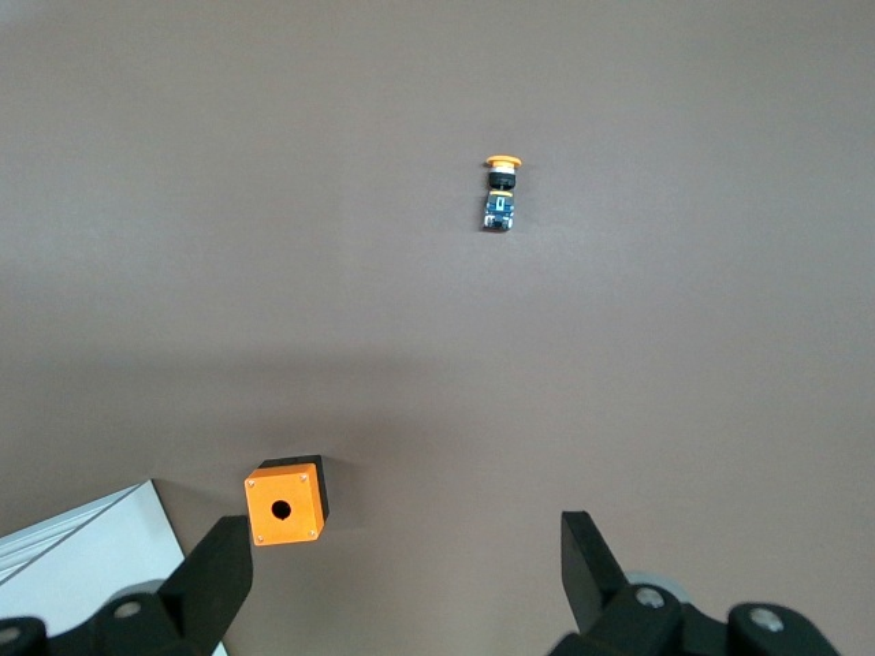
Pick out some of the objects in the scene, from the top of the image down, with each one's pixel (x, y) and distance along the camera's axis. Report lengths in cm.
small blue toy figure: [499, 207], 58.0 cm
orange and black cube: [286, 499], 57.9 cm

